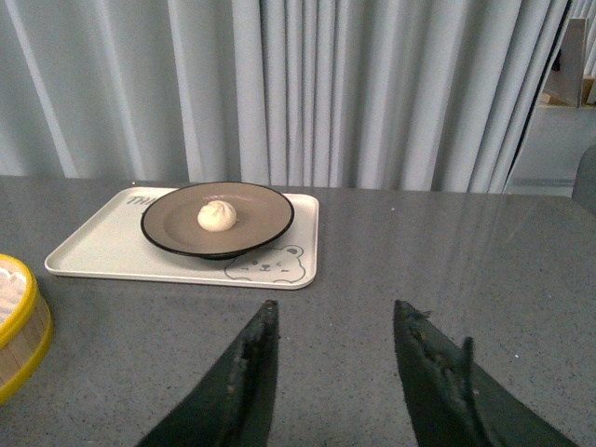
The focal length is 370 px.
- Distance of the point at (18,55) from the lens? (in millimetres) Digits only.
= 664
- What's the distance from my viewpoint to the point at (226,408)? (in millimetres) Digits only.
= 62
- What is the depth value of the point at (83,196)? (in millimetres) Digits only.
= 702
